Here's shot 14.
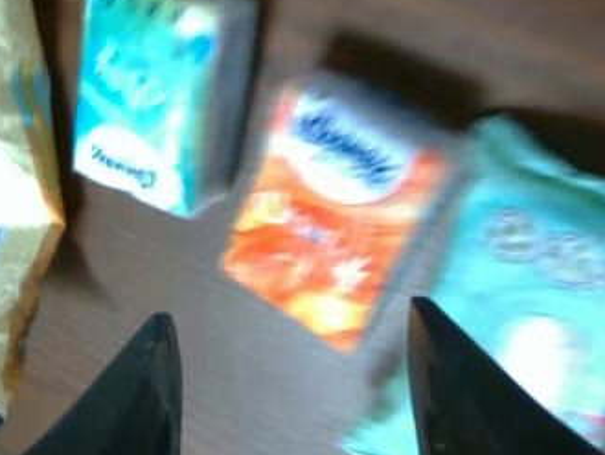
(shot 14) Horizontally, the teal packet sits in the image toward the left.
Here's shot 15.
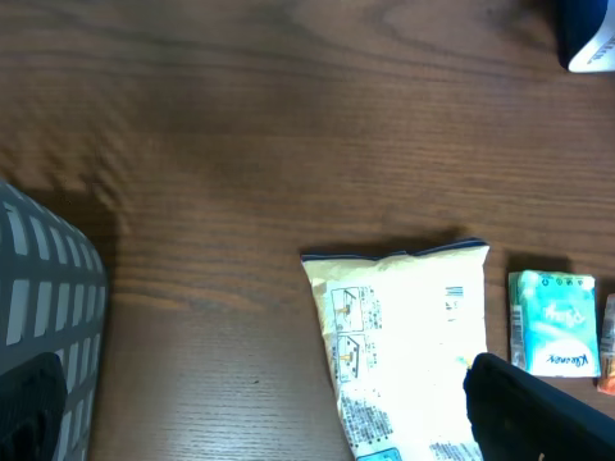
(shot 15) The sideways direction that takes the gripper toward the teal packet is right.
